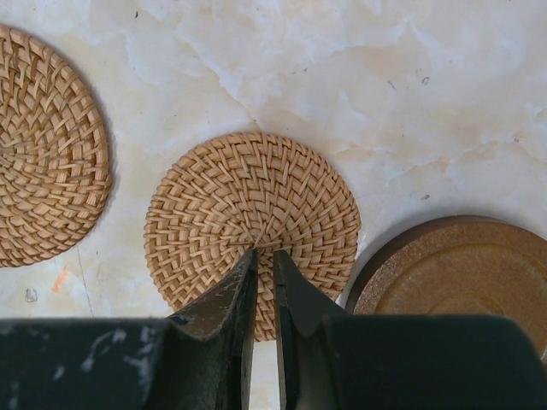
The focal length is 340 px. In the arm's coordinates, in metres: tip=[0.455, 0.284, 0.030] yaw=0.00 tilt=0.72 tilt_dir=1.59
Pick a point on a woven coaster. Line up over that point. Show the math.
Woven coaster: pixel (47, 145)
Spot straight below the gripper: (265, 250)
Gap right in the image ≈ -0.095 m
Gap up in the image ≈ 0.046 m
Image right, in the arm's axes = (cos(yaw), sin(yaw)) = (cos(0.00), sin(0.00)) = (1.000, 0.000)
Image up, in the arm's axes = (-sin(yaw), cos(yaw)) = (0.000, 1.000)
Move = gap right × image right + gap up × image up = -0.095 × (1.000, 0.000) + 0.046 × (0.000, 1.000) = (-0.095, 0.046) m
Target = tip + move = (0.455, 0.284) + (-0.095, 0.046) = (0.360, 0.330) m
Length of the move = √((-0.095)² + 0.046²) = 0.106 m
Lined up before the move (within 0.02 m)? 0.106 ≥ 0.02, so no
